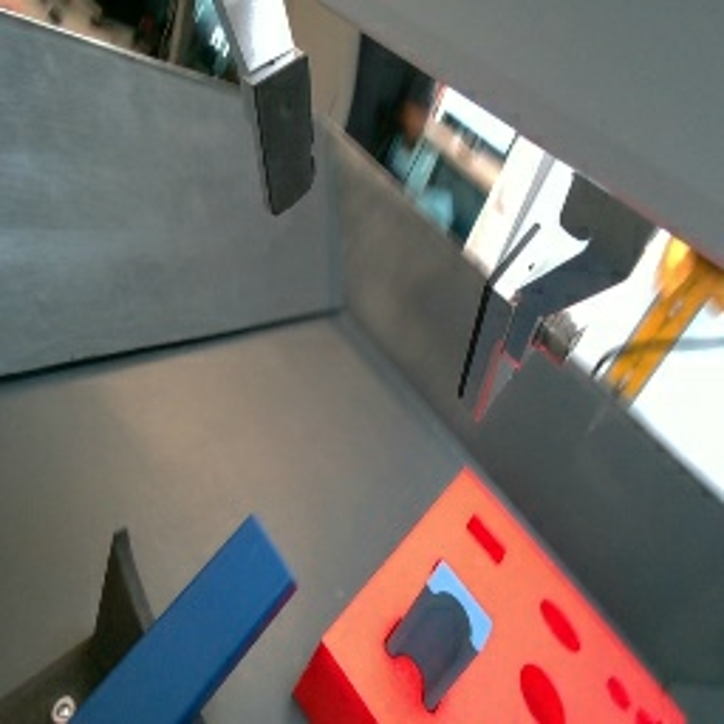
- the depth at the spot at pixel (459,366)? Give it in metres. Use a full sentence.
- In this image, the depth of the spot at pixel (459,366) is roughly 0.561 m.
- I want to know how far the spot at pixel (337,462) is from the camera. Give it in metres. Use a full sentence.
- Measured from the camera, the spot at pixel (337,462) is 0.437 m away.
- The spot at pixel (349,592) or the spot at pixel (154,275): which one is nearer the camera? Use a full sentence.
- Out of the spot at pixel (349,592) and the spot at pixel (154,275), closest to the camera is the spot at pixel (349,592).
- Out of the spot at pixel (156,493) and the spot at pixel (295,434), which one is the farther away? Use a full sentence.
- In terms of distance to the camera, between the spot at pixel (156,493) and the spot at pixel (295,434) the larger belongs to the spot at pixel (295,434).
